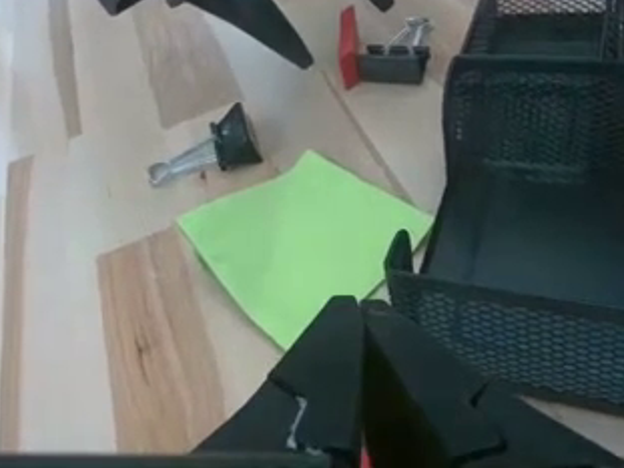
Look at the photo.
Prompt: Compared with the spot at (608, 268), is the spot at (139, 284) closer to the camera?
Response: nope

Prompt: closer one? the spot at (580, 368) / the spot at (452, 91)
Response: spot at (580, 368)

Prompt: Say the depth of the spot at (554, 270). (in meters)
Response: 0.229

